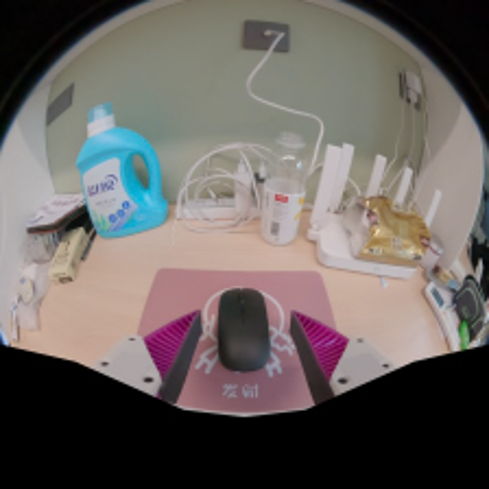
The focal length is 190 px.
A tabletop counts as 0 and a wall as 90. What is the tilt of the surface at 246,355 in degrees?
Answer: 30 deg
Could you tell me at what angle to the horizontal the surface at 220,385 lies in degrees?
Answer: 0 deg
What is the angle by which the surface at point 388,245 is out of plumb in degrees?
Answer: 45 deg
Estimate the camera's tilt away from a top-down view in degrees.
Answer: 48 deg
